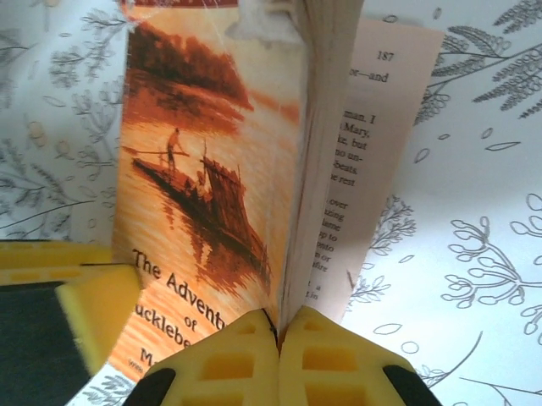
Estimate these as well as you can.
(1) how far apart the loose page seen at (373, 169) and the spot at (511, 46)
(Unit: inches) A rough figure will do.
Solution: About 2 inches.
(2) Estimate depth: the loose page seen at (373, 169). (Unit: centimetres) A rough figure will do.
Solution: About 12 centimetres.
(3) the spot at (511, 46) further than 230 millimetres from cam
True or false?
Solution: False.
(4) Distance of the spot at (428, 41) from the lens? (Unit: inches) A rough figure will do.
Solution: About 4 inches.
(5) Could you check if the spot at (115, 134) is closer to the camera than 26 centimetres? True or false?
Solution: True.
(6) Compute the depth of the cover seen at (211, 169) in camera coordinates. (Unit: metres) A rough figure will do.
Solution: About 0.11 metres.
